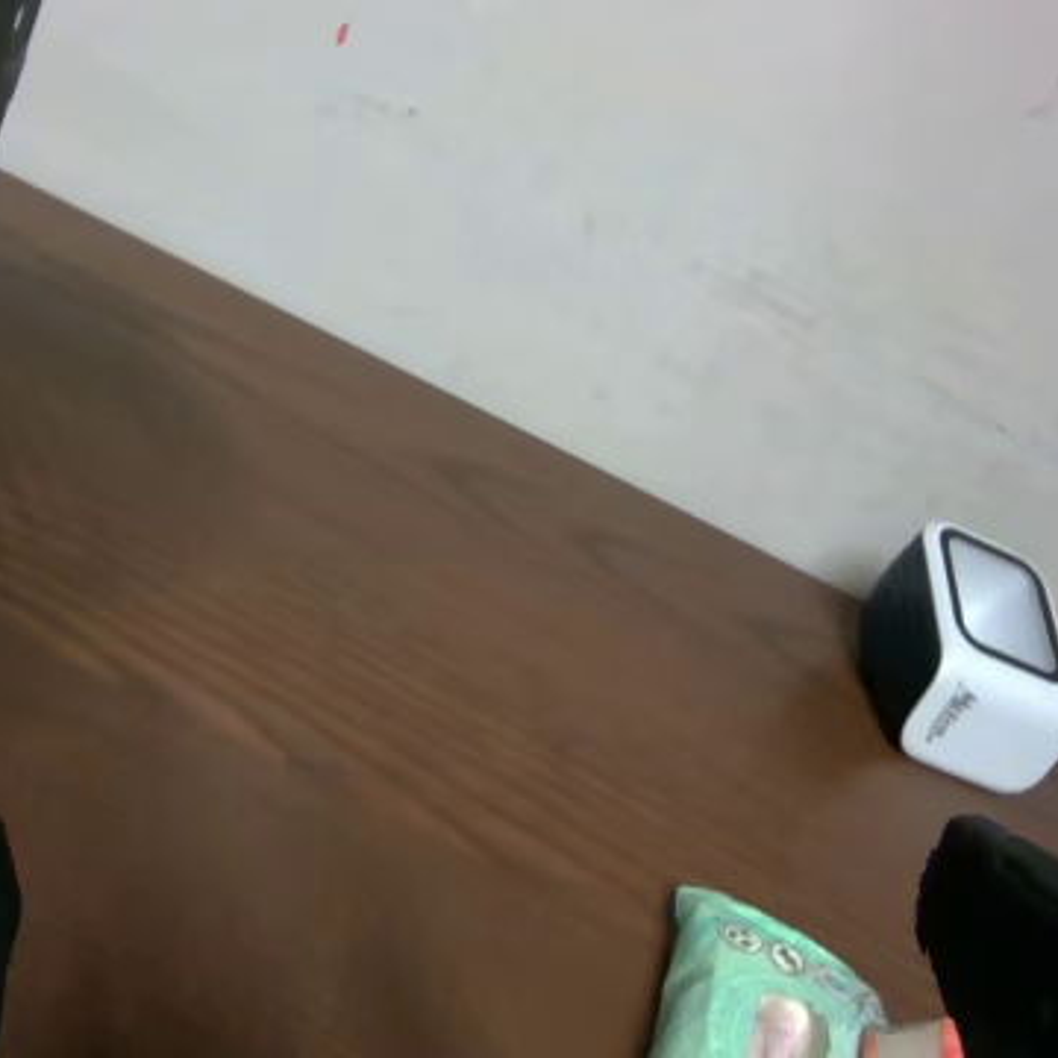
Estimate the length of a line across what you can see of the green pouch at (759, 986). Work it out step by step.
True size ≈ 6.8 cm
Edge pixels: (670, 971), (879, 1007)
Size in the image = √((879 − 670)² + (1007 − 971)²) = 212 px
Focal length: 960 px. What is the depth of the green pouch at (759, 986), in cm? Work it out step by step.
Depth = focal length × true size ÷ size in the image = 960 × 6.8 ÷ 212 = 30.8 cm
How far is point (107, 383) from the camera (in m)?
0.45
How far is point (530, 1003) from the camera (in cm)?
28.4
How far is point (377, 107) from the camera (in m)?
0.55
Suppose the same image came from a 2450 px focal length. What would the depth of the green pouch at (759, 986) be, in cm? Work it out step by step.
Depth = focal length × true size ÷ size in the image = 2450 × 6.8 ÷ 212 = 78.6 cm
